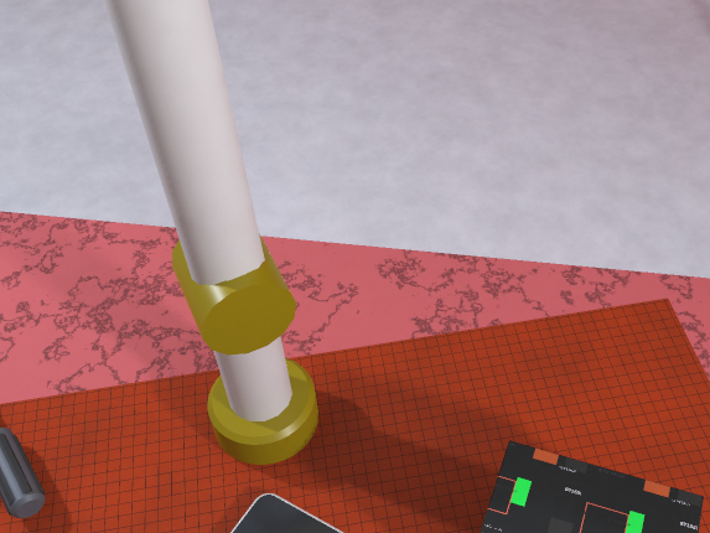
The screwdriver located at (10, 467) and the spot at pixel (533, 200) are one thousand two hundred sixty-six millimetres apart.
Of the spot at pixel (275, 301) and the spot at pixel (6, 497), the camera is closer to the spot at pixel (275, 301).
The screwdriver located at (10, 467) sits six hundred thirty-four millimetres from the camera.
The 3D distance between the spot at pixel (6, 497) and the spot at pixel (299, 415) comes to two hundred three millimetres.
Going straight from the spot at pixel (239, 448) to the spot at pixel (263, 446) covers eighteen millimetres.
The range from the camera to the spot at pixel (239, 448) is six hundred thirty-three millimetres.
